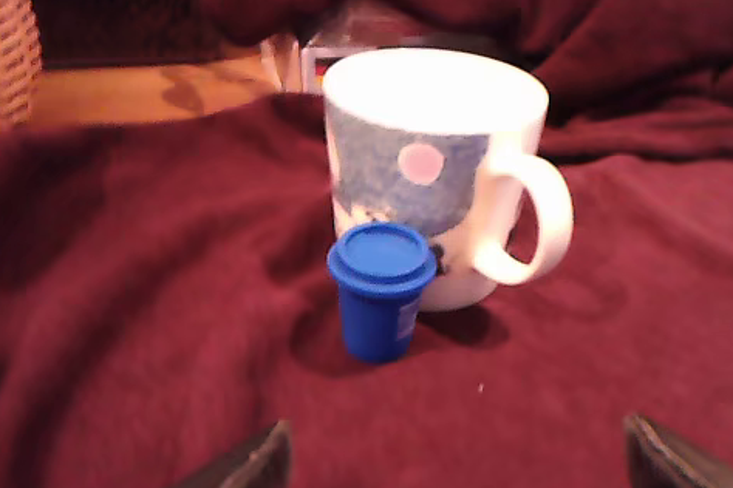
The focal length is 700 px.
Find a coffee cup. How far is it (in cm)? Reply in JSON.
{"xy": [424, 158], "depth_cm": 23.1}
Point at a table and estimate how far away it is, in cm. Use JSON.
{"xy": [701, 372], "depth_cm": 25.6}
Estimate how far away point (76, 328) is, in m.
0.236
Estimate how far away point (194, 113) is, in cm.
42.0
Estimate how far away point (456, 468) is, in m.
0.211
